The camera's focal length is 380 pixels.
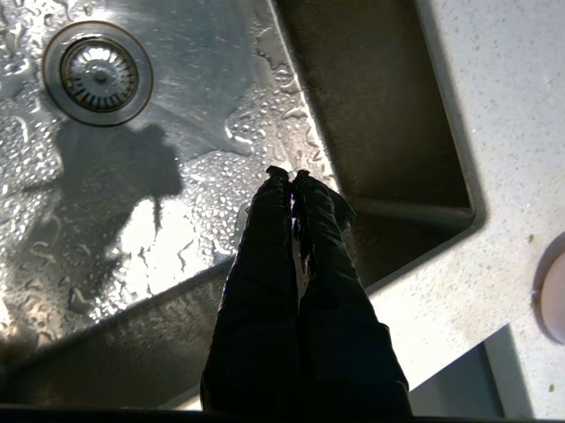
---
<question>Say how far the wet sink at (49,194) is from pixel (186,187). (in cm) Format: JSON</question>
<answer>{"result_cm": 15.4}</answer>
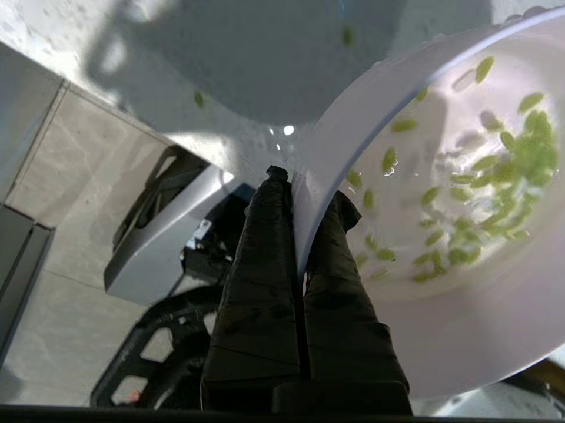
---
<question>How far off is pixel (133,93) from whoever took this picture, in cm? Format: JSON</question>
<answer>{"result_cm": 18.0}</answer>
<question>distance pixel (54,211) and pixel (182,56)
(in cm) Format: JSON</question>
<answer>{"result_cm": 116.1}</answer>
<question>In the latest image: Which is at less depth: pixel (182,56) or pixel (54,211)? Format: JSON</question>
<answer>{"result": "pixel (182,56)"}</answer>
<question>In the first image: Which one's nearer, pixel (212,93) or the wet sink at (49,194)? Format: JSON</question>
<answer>{"result": "wet sink at (49,194)"}</answer>
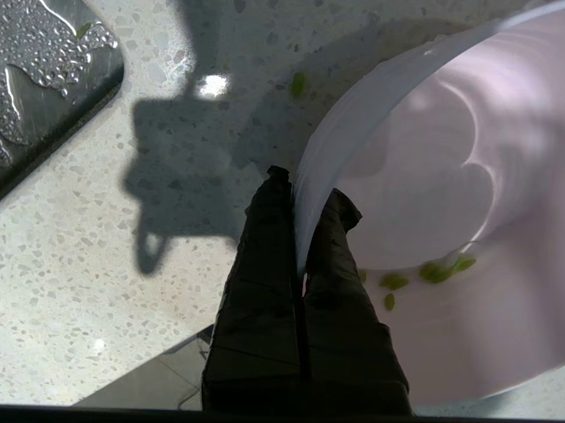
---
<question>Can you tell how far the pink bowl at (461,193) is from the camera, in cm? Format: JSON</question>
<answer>{"result_cm": 16.2}</answer>
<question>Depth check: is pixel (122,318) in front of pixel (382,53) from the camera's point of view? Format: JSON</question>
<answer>{"result": false}</answer>
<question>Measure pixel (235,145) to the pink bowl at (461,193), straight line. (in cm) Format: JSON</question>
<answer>{"result_cm": 9.6}</answer>
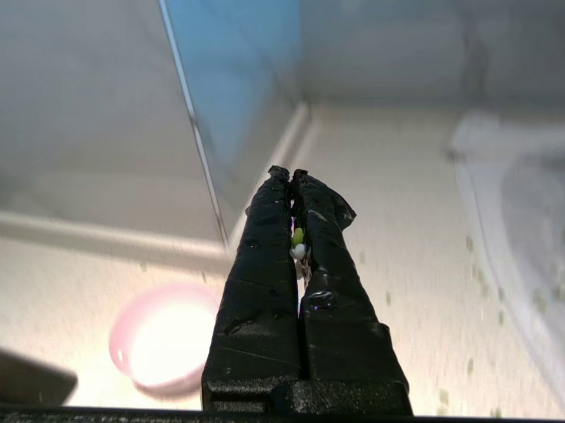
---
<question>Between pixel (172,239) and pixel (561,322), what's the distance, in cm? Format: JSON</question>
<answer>{"result_cm": 42.8}</answer>
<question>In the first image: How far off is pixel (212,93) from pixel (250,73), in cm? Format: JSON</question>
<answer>{"result_cm": 5.6}</answer>
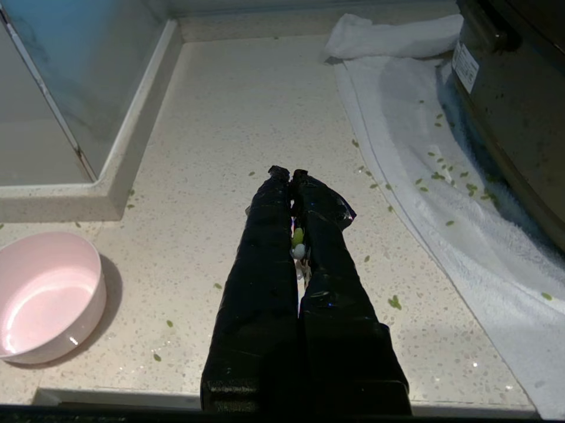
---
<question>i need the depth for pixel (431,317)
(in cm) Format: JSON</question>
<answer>{"result_cm": 32.9}</answer>
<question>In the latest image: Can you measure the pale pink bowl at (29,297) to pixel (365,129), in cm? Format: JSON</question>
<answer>{"result_cm": 41.4}</answer>
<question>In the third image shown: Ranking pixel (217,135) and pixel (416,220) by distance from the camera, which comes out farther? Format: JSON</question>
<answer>{"result": "pixel (416,220)"}</answer>
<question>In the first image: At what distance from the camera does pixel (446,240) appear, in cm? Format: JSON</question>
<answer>{"result_cm": 35.3}</answer>
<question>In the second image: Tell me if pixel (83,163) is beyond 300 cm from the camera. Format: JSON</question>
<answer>{"result": false}</answer>
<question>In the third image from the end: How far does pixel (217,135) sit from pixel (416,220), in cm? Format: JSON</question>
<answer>{"result_cm": 9.2}</answer>
